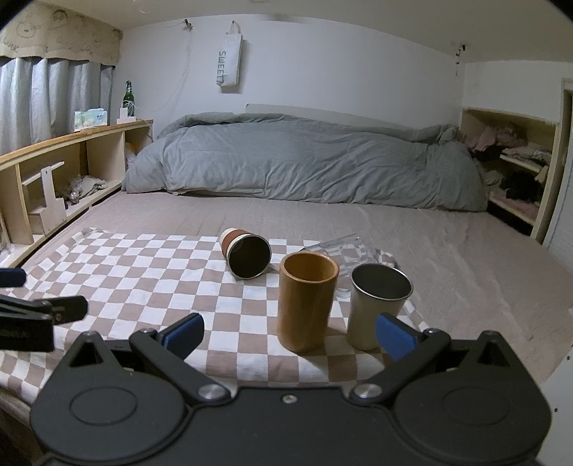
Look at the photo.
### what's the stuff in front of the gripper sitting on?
a brown and white checkered cloth

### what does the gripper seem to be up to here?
probably picking up or arranging cups

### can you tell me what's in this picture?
a black gripper with blue pads is open in front of two upright cups, with another cup on its side and a clear plastic container behind them, in a room with a grey blanket and shelves at the back.

### What depth does the camera see the surface at [125, 237] at (cm)?
55.7cm

